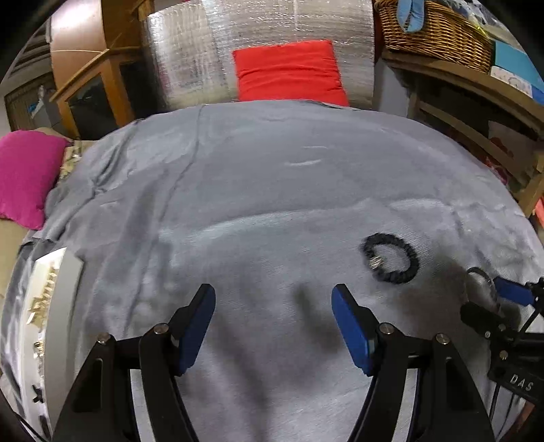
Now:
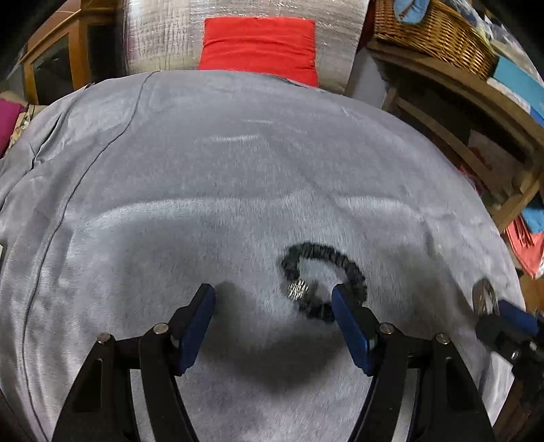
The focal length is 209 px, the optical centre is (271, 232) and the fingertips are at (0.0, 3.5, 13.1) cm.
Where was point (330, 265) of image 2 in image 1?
[393, 247]
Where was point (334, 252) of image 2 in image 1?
[395, 237]
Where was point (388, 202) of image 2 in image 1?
[426, 200]
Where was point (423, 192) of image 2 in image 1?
[454, 189]
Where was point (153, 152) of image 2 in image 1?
[235, 178]
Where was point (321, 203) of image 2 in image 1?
[379, 207]
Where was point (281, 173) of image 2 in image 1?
[346, 188]
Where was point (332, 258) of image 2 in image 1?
[394, 242]
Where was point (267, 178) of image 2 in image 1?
[337, 193]
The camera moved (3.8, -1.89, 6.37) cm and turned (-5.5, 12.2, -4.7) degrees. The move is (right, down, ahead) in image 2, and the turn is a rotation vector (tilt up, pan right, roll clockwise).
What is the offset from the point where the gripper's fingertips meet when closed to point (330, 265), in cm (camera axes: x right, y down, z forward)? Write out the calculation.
Match in image 1: (393, 247)
Lens distortion: significant, but it mostly cancels in the depth
Corrected for the turn = (393, 247) rotated by (5.5, -12.2, 4.7) degrees = (338, 234)
Parallax in y = 234 - 265 = -31 px
Pixels from centre = 234 - 232 = 2 px
Depth = (focal length * move down - pixels from centre * move ahead) / parallax = (209 * (-1.89) - 2 * 6.37) / (-31) = (-395.01 - 12.74) / (-31) = -407.75 / (-31) = 13.2 cm
Right of the camera: about 3.9 cm
Down from the camera: about 2.1 cm
From the fingertips = (right, down, depth) - fingertips = (3.9, 2.1, 13.2) - (0.0, 3.5, 13.1) = (3.9, -1.4, 0.1) cm
Between the fingers? maybe
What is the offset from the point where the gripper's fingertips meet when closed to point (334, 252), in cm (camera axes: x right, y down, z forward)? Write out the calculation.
Match in image 1: (395, 237)
Lens distortion: significant, but it mostly cancels in the depth
Corrected for the turn = (395, 237) rotated by (5.5, -12.2, 4.7) degrees = (341, 225)
Parallax in y = 225 - 252 = -27 px
Pixels from centre = 225 - 232 = -7 px
Depth = (focal length * move down - pixels from centre * move ahead) / parallax = (209 * (-1.89) - (-7) * 6.37) / (-27) = (-395.01 - (-44.59)) / (-27) = -350.42 / (-27) = 13.0 cm
Right of the camera: about 4.1 cm
Down from the camera: about 1.2 cm
From the fingertips = (right, down, depth) - fingertips = (4.1, 1.2, 13.0) - (0.0, 3.5, 13.1) = (4.1, -2.3, -0.1) cm
Between the fingers? no
